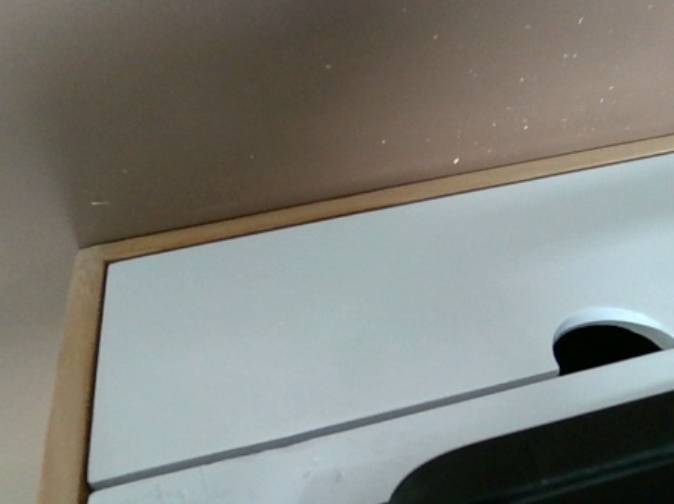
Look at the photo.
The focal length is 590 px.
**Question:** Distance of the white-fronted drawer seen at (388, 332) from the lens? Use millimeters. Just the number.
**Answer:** 210

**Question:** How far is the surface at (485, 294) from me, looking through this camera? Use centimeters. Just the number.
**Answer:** 22

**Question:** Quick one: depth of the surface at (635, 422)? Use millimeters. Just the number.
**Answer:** 144

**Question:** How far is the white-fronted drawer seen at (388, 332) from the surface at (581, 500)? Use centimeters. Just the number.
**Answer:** 9

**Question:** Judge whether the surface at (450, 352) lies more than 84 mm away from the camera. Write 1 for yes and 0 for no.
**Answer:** 1

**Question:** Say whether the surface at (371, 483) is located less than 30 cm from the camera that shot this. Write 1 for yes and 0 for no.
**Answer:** 1

